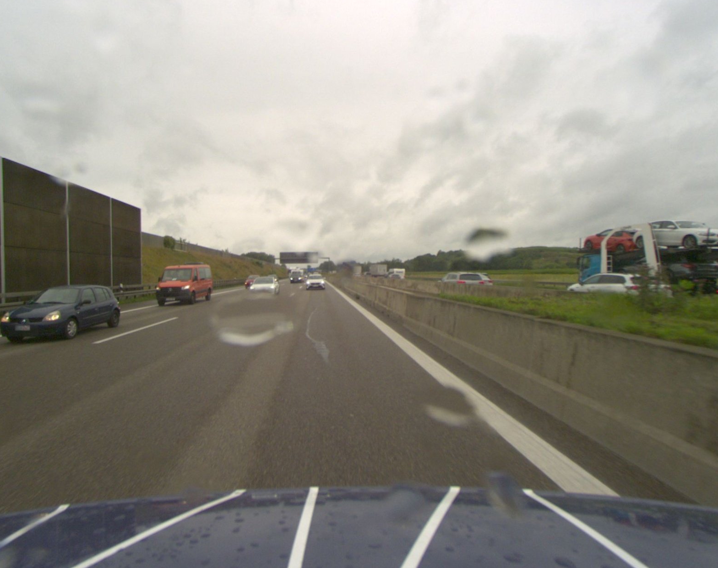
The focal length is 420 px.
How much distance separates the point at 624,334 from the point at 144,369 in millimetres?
7314

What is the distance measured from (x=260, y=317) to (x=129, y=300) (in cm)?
1562

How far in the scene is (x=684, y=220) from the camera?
20614mm

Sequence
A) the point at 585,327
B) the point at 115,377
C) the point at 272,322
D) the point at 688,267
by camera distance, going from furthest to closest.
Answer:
the point at 688,267 → the point at 272,322 → the point at 115,377 → the point at 585,327

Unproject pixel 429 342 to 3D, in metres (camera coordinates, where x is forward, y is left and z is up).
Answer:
(8.91, -1.37, -1.22)

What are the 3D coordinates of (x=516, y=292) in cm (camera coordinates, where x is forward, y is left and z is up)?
(1412, -494, -28)

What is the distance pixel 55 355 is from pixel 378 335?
7.59 metres

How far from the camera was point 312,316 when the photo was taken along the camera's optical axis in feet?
50.4

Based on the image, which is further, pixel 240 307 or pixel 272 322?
pixel 240 307

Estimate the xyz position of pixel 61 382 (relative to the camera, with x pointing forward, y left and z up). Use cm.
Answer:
(643, 498, -163)

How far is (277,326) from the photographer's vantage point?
13.1m

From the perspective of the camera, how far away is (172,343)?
33.2ft

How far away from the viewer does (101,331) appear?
12.7m

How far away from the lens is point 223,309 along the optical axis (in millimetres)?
19744

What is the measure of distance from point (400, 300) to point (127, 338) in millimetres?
7899

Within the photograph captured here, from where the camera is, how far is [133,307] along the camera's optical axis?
22338 mm

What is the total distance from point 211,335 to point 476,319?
24.8 ft

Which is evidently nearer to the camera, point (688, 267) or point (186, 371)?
point (186, 371)

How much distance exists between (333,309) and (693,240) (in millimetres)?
15984

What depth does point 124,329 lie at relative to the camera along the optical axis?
1281cm

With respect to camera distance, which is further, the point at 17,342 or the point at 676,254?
the point at 676,254

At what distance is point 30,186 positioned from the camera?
61.3 ft

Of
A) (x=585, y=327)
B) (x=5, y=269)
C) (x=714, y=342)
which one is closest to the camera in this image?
(x=714, y=342)
